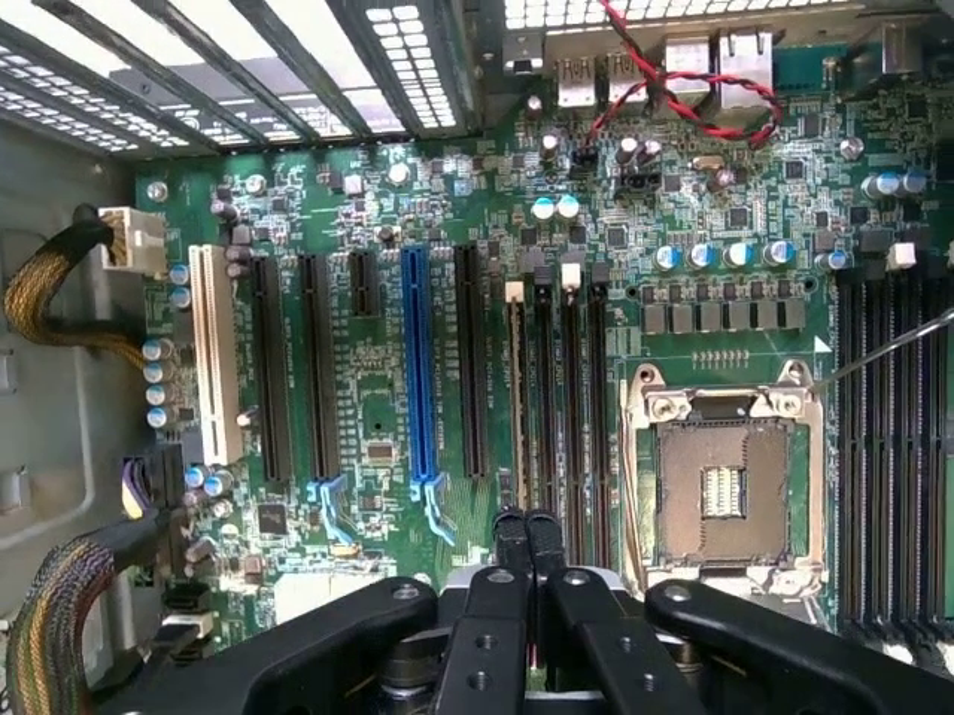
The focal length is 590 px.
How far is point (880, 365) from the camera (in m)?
0.218
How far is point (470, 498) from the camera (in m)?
0.238
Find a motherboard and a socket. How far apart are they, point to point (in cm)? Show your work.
Motherboard: at (449, 195), depth ≈ 23.1 cm
Socket: at (726, 483), depth ≈ 22.8 cm
Offset across the image ≈ 15.7 cm
Depth offset = 23.1 - 22.8 = 0.3 cm
Straight-line distance = √(offset across the image² + depth offset²) = √(15.7² + 0.3²) = 15.7 cm
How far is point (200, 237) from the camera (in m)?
0.238
